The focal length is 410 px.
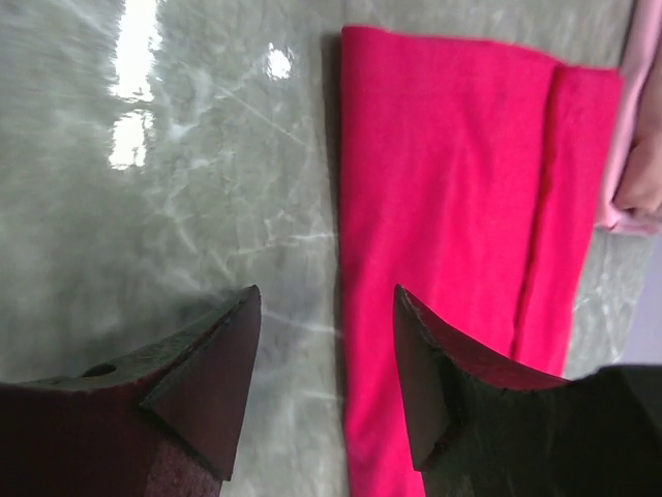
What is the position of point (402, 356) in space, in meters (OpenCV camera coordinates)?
(0.019, 0.032, 0.118)

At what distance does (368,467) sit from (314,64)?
0.19m

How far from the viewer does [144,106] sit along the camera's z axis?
12.0cm

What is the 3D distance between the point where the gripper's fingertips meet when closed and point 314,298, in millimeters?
28

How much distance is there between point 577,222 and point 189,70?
0.942ft

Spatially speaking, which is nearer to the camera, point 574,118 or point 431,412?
point 431,412

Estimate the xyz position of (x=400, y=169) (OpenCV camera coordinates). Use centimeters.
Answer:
(2.8, -3.4, 18.2)

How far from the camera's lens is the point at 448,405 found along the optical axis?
70 millimetres

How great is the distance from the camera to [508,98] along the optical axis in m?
0.23

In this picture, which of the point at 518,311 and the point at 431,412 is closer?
the point at 431,412

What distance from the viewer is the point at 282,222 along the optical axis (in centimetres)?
15.8

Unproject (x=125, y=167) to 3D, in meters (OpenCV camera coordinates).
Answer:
(-0.063, -0.023, 0.120)

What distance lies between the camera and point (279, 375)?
172mm

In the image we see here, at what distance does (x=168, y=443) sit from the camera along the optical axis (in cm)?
7.1

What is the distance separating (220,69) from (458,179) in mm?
131

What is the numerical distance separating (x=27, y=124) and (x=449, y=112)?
0.17 metres

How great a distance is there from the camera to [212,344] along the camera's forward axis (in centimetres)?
9.3

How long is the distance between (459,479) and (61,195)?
120 millimetres

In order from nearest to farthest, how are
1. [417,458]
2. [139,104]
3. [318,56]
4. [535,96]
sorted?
[417,458], [139,104], [318,56], [535,96]

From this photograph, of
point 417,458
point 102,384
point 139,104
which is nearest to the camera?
point 102,384

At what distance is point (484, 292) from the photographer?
25.8 centimetres

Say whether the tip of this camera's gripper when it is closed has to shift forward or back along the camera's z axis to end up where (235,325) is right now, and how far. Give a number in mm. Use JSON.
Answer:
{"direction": "back", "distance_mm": 37}

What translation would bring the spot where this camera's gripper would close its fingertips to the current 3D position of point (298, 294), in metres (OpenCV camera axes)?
(-0.012, 0.002, 0.021)

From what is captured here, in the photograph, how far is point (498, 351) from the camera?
0.29m

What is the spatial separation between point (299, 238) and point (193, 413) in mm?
92

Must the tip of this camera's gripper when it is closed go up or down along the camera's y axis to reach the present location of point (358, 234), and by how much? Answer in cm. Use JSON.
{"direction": "up", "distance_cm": 2.4}
